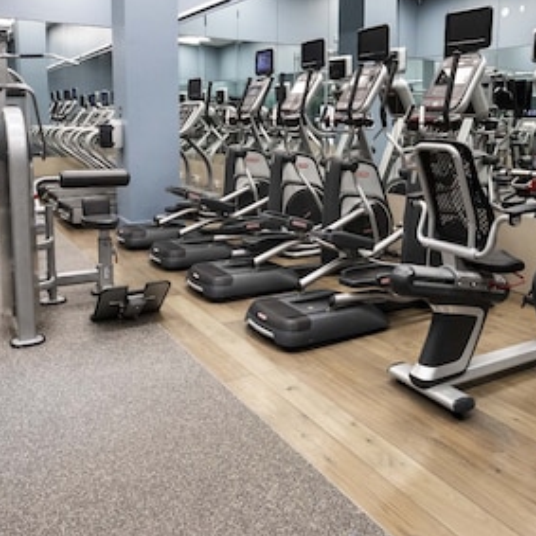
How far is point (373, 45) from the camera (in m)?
4.516
